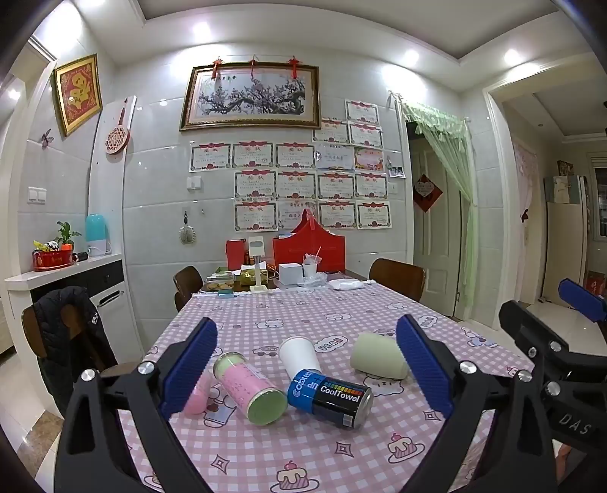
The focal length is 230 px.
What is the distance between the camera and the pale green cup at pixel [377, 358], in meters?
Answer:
0.363
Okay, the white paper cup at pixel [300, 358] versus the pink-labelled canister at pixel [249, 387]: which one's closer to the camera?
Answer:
pink-labelled canister
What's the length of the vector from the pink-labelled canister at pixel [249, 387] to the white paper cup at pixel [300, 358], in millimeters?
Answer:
118
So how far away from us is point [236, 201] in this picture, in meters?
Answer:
1.405
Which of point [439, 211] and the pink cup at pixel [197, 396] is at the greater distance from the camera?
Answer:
point [439, 211]
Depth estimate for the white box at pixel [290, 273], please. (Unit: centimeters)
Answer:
111.0
